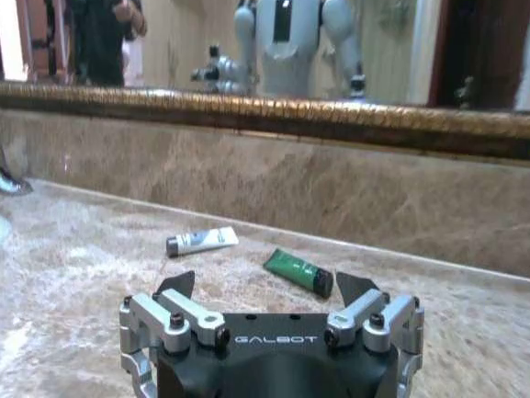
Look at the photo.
The green packet has a depth from the camera of 15.3 inches.
The z-distance from the camera to the white tube is 17.7 inches.
Measured point to point, the green packet and the white tube are 6.0 inches apart.
